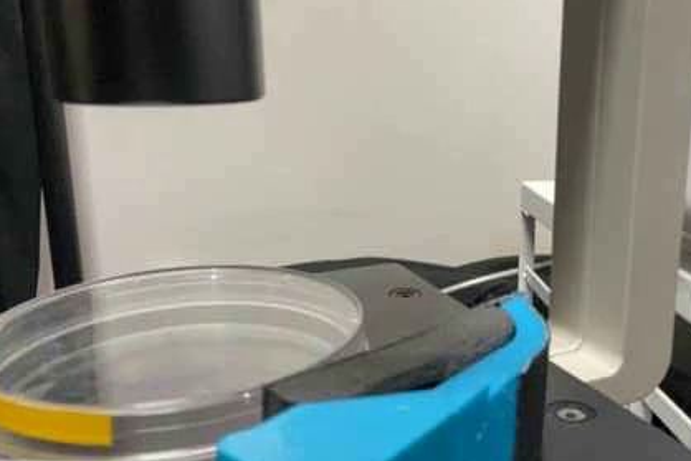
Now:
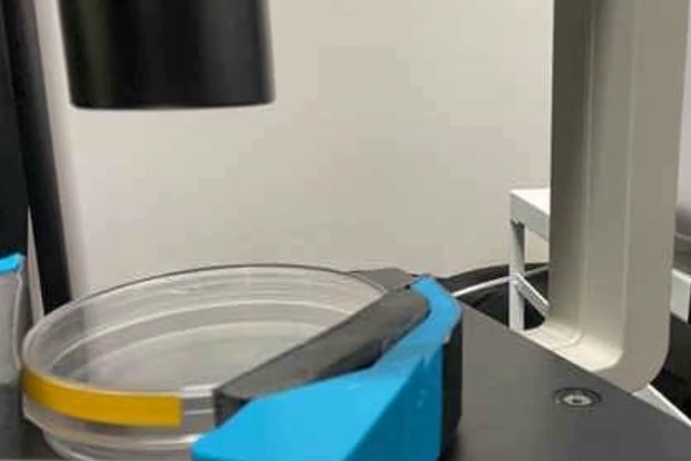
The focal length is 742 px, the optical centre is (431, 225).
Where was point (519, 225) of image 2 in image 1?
[530, 218]
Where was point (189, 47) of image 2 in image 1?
[173, 46]
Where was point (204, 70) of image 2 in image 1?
[190, 67]
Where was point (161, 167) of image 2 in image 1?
[173, 150]
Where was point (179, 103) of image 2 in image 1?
[162, 104]
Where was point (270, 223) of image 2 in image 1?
[281, 209]
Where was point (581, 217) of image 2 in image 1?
[585, 222]
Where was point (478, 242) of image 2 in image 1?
[489, 232]
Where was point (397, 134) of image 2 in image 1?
[410, 122]
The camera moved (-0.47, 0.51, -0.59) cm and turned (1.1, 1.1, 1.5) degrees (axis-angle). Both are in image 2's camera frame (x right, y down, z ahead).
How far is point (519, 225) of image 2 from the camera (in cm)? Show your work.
Same point in image 1: (530, 218)
Lens distortion: small
Without the rotation = (530, 218) rotated by (-1.1, -1.1, -1.5) degrees = (516, 230)
Parallax in y = 230 − 225 = 5 px, too small to triangulate
Depth by eye ≈ 75.3 cm
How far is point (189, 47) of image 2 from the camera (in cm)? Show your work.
Same point in image 1: (173, 46)
Lens distortion: small
Without the rotation = (173, 46) rotated by (-1.1, -1.1, -1.5) degrees = (154, 67)
Parallax in x = 154 − 189 = -35 px
Pixels from centre = 154 − 431 = -277 px
Depth = (focal length × move right − pixels from centre × move ahead) ÷ parallax = (742 × (-0.47) − (-277) × (-0.59)) ÷ (-35) = (-348.74 − 163.43) ÷ (-35) = -512.17 ÷ (-35) = 14.6 cm
